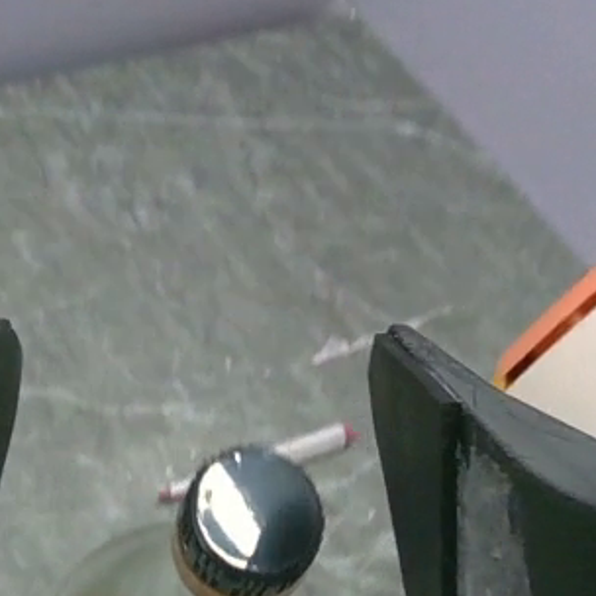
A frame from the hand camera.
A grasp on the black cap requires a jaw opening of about 2.8 centimeters.
